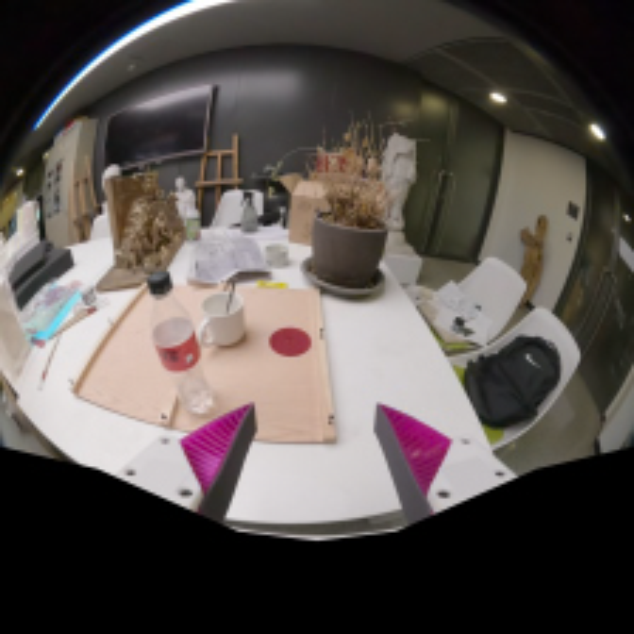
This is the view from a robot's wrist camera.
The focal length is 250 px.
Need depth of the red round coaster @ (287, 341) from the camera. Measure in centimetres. 53.1 centimetres
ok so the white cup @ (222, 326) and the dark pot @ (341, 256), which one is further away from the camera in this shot The dark pot
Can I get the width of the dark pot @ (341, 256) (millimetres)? 193 millimetres
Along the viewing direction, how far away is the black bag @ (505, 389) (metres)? 0.689 metres
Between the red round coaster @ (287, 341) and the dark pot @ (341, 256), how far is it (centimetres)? 27.8 centimetres
